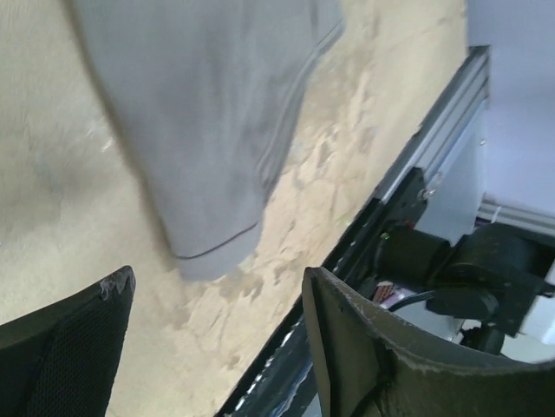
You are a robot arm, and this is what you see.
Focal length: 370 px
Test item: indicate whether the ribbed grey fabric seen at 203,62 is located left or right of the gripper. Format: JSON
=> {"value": "left"}
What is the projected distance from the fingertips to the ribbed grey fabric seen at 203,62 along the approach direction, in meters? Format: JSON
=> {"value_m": 0.117}
